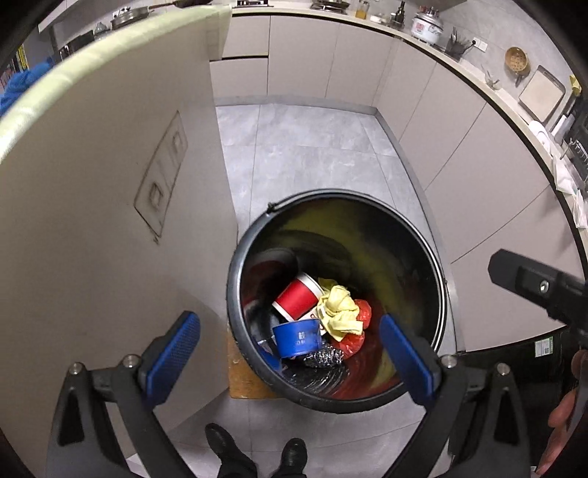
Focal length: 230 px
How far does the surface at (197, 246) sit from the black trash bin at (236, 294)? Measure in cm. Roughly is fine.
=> approx 27 cm
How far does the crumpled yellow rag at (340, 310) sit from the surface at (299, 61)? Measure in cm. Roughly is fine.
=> approx 158 cm
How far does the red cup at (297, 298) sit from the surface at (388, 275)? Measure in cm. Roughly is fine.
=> approx 17 cm
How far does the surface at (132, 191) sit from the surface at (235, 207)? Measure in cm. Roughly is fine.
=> approx 87 cm
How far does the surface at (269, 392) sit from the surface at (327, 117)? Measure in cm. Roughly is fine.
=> approx 169 cm
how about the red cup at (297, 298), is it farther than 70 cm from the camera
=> No
